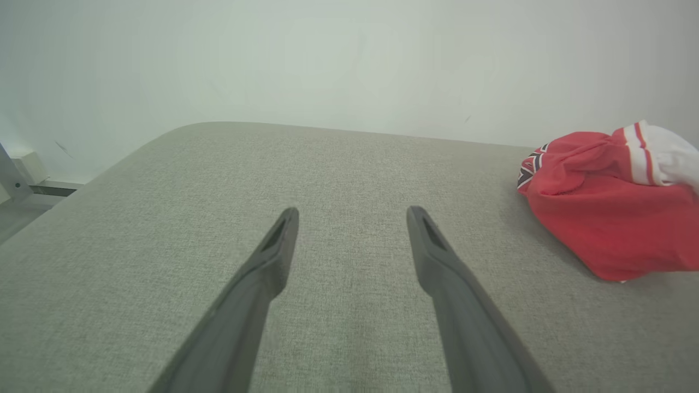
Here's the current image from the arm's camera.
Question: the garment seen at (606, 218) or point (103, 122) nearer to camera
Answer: the garment seen at (606, 218)

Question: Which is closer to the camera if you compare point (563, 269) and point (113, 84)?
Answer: point (563, 269)

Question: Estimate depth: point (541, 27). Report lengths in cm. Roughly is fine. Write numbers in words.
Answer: fifty-two centimetres

